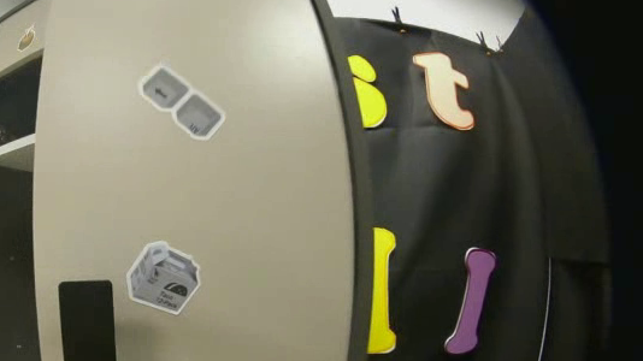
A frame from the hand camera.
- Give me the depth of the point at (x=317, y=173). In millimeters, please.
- 319 millimeters
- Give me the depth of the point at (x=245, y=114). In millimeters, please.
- 315 millimeters
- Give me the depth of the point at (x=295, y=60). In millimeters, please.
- 349 millimeters
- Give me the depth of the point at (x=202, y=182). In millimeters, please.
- 286 millimeters
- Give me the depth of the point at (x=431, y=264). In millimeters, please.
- 867 millimeters
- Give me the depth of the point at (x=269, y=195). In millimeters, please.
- 300 millimeters
